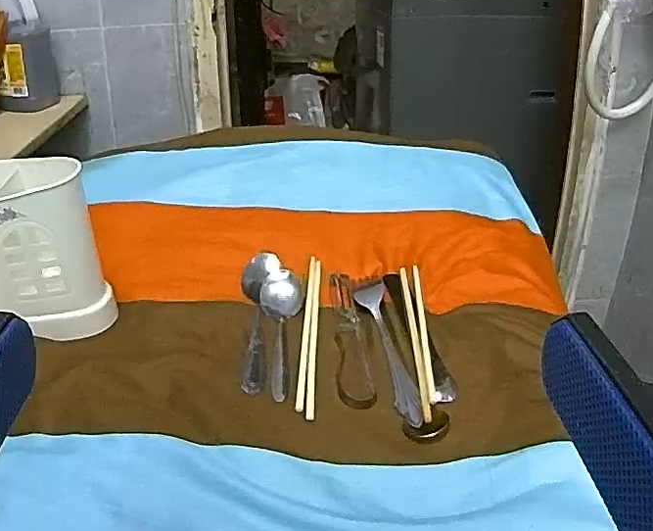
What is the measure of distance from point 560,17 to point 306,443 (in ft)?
4.335

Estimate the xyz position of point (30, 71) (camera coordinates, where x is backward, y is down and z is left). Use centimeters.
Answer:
(-87.8, -30.9, 49.3)

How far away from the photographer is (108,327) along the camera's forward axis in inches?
17.96

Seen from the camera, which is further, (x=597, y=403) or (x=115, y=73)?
(x=115, y=73)

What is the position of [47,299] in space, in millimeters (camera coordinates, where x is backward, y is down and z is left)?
(-420, 32, 208)

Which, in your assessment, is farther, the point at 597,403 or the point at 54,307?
the point at 54,307

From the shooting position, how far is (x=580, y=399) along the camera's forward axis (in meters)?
0.099

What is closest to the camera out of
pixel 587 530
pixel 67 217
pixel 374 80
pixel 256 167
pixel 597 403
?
pixel 597 403

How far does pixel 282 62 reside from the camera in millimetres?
2081

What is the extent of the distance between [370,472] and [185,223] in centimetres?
33.4

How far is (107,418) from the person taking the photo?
0.362m

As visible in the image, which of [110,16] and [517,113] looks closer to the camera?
[110,16]

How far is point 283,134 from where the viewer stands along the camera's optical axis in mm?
763

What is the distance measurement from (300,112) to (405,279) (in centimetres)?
150.3

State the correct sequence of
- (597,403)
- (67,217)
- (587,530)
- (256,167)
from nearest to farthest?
(597,403) → (587,530) → (67,217) → (256,167)

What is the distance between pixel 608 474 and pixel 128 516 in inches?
10.85

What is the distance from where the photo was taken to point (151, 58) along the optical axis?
3.176 feet

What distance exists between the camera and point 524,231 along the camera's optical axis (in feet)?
1.950

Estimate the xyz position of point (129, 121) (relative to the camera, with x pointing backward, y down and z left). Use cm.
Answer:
(-102.8, -25.3, 35.6)

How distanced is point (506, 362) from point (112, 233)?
0.374 metres

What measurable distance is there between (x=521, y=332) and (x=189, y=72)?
2.523 feet

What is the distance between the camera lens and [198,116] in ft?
3.380

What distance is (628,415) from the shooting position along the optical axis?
0.273 feet
